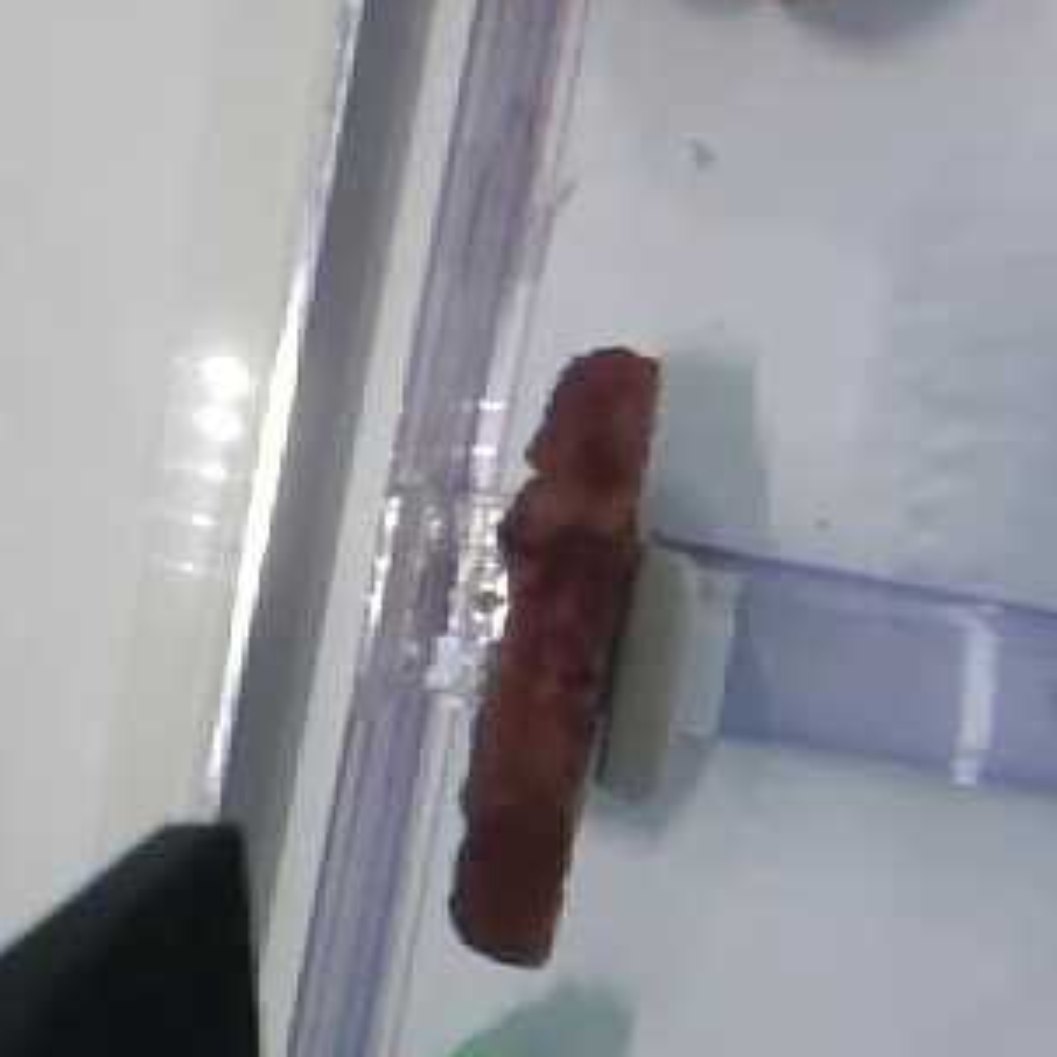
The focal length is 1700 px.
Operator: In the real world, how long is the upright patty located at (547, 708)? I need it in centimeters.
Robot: Looks like 8.6 centimeters.
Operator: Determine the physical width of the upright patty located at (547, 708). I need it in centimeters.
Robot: It's about 1.5 centimeters across.
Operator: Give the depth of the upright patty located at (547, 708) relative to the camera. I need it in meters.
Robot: Estimated at 0.212 meters.
